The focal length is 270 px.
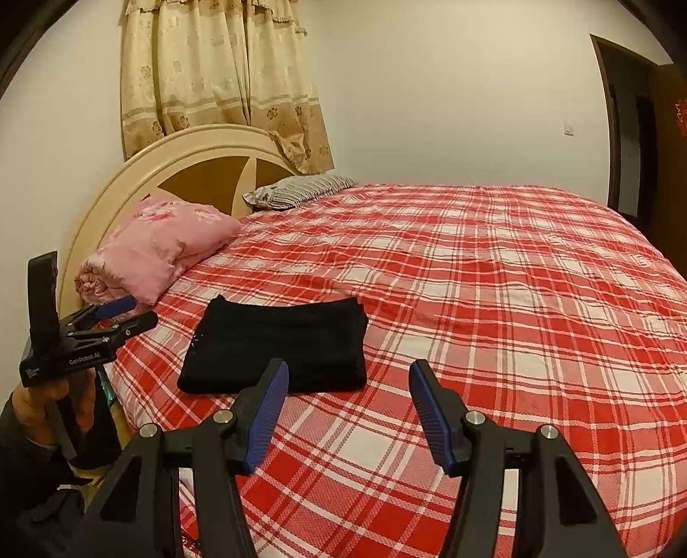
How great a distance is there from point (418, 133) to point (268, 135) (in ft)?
4.111

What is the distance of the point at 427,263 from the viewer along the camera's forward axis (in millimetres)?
570

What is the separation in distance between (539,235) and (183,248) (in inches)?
41.00

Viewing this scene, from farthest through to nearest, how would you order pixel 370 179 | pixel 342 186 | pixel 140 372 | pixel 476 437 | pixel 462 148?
pixel 370 179 → pixel 462 148 → pixel 342 186 → pixel 140 372 → pixel 476 437

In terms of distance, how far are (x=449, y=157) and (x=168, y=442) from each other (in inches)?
92.81

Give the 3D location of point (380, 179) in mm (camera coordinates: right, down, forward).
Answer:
(331, -894, 2281)

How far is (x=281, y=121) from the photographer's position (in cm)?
151.0

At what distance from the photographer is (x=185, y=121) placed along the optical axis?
0.966 m

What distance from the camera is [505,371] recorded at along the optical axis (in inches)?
10.80

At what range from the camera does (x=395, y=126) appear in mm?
1992

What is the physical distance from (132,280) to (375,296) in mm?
613

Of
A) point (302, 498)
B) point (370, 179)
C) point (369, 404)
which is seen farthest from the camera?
point (370, 179)

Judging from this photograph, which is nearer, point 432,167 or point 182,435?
point 182,435

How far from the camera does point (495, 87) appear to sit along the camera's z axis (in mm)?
1473

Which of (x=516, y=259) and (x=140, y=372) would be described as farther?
(x=516, y=259)

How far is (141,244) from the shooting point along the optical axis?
0.592 m

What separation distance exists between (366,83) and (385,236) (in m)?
1.991

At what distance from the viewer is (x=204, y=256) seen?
825 millimetres

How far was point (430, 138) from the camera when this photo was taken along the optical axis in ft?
6.332

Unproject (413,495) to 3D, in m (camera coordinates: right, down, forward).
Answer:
(0.064, 0.194, 0.177)

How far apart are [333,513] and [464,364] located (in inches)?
9.35

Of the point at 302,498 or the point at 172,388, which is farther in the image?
the point at 172,388

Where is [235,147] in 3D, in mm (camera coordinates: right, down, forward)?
(-575, -710, 1230)
